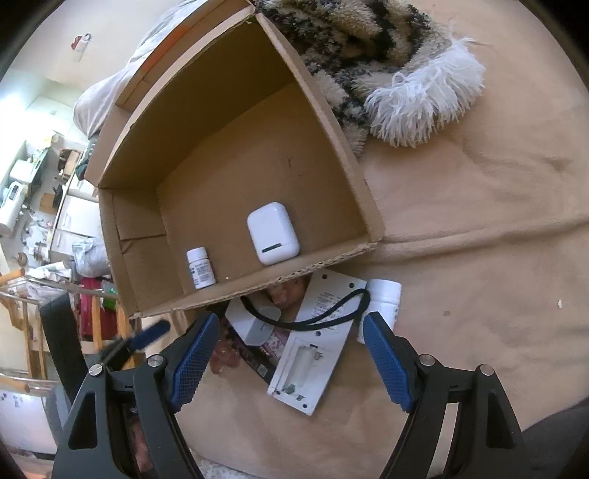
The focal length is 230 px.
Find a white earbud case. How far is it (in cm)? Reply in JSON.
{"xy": [272, 233], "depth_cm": 20.1}
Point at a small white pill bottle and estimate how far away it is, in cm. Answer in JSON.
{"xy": [200, 268], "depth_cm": 24.7}
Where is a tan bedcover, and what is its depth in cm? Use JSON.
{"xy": [478, 221], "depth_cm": 13.0}
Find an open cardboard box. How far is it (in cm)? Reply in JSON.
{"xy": [316, 112], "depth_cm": 9.2}
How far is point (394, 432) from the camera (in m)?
0.130
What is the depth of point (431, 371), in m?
0.062
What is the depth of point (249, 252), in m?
0.237
